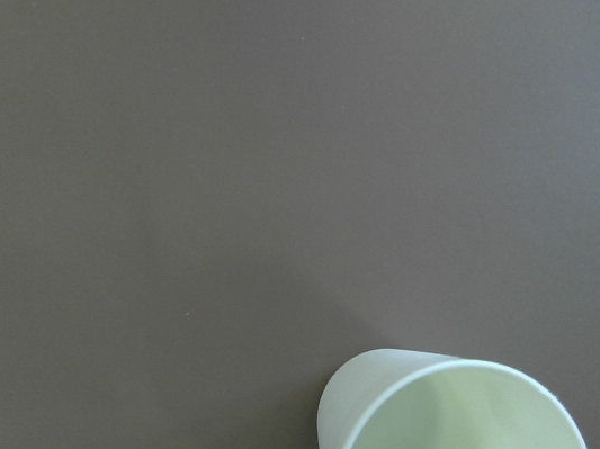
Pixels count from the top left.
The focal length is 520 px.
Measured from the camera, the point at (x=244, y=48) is 0.22 m away.
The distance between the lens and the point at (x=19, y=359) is 0.20 m.
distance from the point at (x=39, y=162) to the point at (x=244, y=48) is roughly 0.09 m
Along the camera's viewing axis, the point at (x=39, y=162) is 0.21 m out.
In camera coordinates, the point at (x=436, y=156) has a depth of 0.23 m.
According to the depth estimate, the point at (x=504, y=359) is 0.22 m from the camera.
